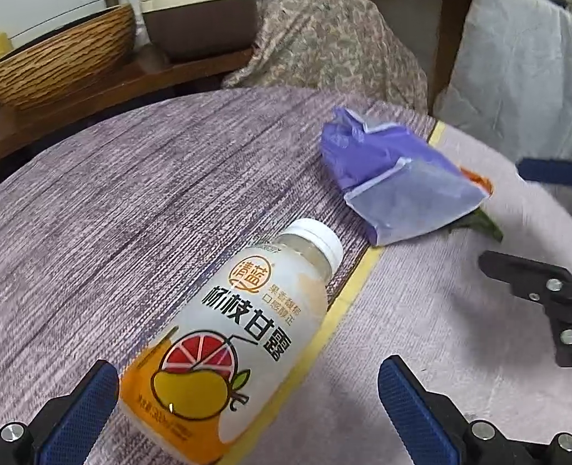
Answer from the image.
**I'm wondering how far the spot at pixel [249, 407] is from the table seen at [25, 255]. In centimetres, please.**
Roughly 25.8 centimetres.

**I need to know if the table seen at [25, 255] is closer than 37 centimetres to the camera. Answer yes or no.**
Yes.

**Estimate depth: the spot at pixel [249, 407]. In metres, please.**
Roughly 0.130 metres.

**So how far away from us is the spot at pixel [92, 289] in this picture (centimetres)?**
Roughly 22.2 centimetres.

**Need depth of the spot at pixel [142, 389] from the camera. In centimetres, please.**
Roughly 11.6 centimetres.

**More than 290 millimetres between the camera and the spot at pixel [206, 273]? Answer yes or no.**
No.

